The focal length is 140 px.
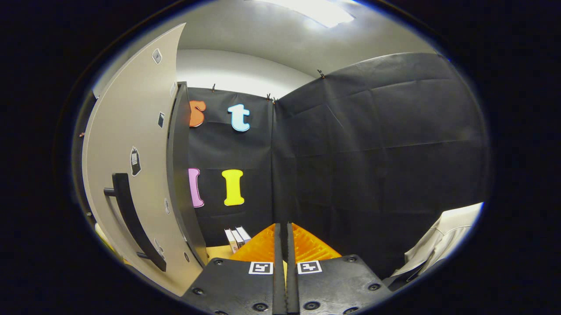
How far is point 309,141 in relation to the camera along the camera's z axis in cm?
87.3

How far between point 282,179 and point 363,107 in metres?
0.78

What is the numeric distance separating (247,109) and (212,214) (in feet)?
3.17

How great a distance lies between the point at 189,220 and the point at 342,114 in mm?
913

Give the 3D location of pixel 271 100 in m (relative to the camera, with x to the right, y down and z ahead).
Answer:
(-0.108, -0.657, 1.230)

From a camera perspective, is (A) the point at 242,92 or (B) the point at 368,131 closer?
(B) the point at 368,131

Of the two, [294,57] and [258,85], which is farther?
[294,57]

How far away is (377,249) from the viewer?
0.44m

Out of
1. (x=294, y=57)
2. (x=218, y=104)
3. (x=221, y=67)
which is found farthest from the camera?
(x=294, y=57)

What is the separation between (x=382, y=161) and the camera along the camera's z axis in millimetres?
515

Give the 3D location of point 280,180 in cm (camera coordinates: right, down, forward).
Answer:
(-1.6, 17.0, 107.6)

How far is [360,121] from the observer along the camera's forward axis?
60.3cm

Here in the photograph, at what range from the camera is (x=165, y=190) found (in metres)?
0.27

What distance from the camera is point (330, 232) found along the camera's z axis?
0.68m

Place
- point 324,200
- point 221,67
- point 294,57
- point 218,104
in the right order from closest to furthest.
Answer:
point 324,200, point 218,104, point 221,67, point 294,57

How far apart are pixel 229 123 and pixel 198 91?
16.06 inches

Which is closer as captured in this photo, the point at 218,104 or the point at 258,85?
the point at 218,104

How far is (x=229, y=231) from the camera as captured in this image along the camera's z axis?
580mm

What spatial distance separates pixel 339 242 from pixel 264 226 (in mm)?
622

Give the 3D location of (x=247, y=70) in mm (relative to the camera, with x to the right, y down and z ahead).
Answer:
(-406, -1202, 1294)

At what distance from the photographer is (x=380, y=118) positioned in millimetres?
518

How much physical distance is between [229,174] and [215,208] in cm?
30.1

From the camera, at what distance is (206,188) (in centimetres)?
83.2
